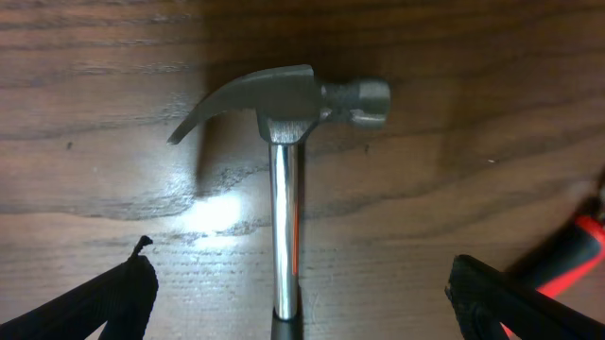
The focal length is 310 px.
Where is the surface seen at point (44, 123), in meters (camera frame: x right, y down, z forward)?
(-0.089, -0.016, 0.106)

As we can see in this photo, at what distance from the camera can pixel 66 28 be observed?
0.306 feet

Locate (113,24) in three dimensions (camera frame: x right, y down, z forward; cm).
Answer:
(-5.7, -4.4, 9.3)

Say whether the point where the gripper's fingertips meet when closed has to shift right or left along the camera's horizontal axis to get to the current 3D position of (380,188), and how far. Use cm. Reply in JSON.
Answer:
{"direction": "right", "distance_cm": 3.1}

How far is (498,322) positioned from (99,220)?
13.9cm

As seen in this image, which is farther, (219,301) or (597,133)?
(219,301)

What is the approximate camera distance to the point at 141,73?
9.9 centimetres

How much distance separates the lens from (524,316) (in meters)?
0.066

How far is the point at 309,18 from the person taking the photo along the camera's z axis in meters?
0.093

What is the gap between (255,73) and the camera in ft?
0.301

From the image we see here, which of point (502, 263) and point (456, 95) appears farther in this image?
point (502, 263)

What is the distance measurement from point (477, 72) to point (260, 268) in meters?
0.112

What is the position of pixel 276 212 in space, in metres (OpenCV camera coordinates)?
(-0.009, 0.017, 0.115)

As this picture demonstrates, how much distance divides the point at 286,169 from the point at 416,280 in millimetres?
82

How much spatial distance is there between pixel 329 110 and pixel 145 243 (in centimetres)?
9.5

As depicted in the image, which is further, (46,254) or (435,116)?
(46,254)

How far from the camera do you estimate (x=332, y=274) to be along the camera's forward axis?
13.5cm

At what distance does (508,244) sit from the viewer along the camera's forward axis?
0.422 feet

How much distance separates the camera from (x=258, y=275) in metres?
0.135

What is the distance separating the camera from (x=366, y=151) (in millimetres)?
111

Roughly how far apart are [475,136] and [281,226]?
0.078 meters

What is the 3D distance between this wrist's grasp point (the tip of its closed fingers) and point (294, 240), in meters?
0.028

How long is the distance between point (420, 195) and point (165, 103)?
0.323 feet

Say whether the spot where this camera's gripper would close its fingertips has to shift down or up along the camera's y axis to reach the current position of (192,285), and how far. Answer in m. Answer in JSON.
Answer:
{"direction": "down", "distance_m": 0.018}

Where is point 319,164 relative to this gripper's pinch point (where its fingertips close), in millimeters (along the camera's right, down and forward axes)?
(7, -36, 18)
